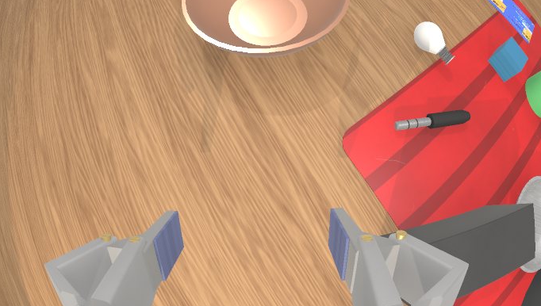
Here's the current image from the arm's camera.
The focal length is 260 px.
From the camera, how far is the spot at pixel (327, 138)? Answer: 178mm
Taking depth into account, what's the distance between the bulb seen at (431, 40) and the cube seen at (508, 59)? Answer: 89mm
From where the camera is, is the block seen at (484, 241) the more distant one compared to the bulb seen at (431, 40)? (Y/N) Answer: N
